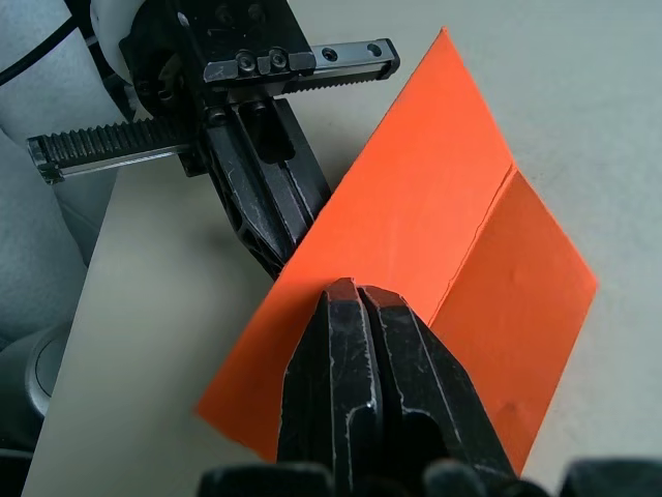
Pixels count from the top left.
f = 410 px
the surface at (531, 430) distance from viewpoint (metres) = 0.104
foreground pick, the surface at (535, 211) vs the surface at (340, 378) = surface at (340, 378)
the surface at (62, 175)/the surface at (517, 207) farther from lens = surface at (517, 207)
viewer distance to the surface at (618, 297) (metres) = 0.123
